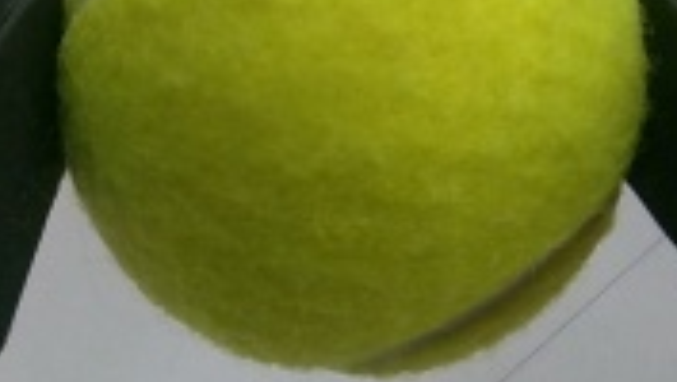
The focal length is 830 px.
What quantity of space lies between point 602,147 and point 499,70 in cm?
1.7

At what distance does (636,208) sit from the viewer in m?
0.360

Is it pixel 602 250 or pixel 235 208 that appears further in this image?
pixel 602 250

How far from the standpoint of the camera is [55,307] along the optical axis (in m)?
0.274

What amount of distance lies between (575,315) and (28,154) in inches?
10.42

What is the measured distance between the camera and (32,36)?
0.091m

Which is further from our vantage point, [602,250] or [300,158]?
[602,250]

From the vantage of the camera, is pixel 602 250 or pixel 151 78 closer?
pixel 151 78

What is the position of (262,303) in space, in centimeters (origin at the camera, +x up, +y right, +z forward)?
(-1.2, -0.8, 9.0)

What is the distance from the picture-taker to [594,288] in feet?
1.082

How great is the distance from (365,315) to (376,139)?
2.0cm

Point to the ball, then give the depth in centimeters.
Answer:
(353, 70), 7.8 centimeters

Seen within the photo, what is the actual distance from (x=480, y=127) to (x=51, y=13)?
0.053 metres

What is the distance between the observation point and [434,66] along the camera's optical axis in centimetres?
7.8

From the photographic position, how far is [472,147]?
0.265 feet

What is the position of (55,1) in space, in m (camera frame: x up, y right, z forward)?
(0.023, -0.035, 0.098)

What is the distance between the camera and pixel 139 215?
0.091 metres

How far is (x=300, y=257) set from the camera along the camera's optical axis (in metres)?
0.085
